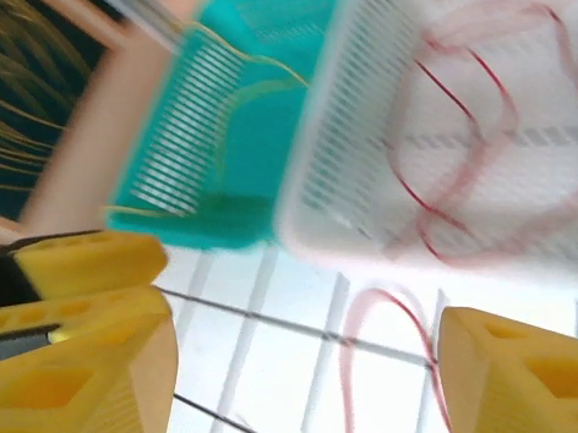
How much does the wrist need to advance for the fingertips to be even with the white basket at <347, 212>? 30.5 centimeters
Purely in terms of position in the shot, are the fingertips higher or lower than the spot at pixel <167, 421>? Higher
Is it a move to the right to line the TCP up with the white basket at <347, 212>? Yes
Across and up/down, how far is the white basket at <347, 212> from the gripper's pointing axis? 4.5 centimeters to the right / 16.7 centimeters down
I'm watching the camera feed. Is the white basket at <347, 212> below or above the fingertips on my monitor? Above
